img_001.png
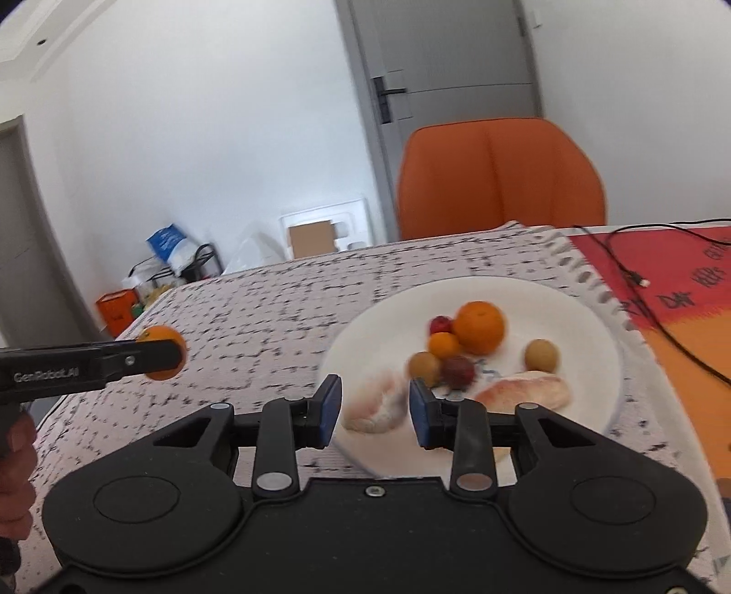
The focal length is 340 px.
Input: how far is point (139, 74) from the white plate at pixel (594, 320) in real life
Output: 2.30 m
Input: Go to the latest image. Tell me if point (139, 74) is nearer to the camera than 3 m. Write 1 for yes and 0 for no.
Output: 1
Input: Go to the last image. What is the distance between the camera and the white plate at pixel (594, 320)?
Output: 0.21 m
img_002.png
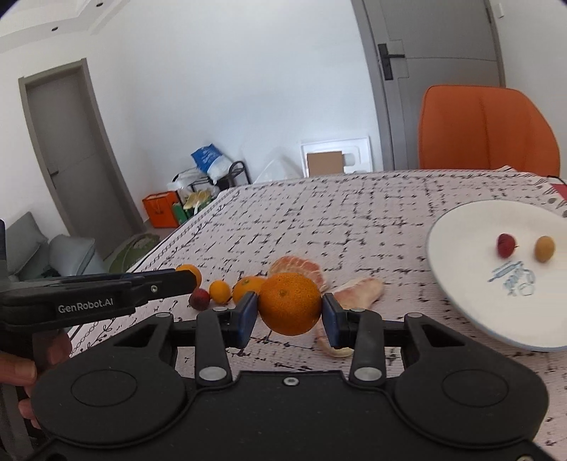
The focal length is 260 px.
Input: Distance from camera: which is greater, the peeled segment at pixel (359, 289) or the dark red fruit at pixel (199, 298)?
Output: the dark red fruit
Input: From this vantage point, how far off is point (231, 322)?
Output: 0.09 m
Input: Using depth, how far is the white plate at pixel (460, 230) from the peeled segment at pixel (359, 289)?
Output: 0.12 m
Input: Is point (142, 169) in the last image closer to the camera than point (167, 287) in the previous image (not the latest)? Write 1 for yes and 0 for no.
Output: 0
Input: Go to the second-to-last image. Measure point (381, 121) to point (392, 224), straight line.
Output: 0.51 m
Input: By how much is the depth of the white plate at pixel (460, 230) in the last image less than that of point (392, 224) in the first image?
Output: 1.43 m
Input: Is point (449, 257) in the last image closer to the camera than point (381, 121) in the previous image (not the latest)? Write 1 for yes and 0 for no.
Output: 1
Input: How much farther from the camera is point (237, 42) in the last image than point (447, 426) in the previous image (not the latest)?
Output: 1.32 m
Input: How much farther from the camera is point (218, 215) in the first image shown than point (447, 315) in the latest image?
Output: 1.54 m
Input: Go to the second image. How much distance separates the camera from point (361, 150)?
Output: 1.56 m
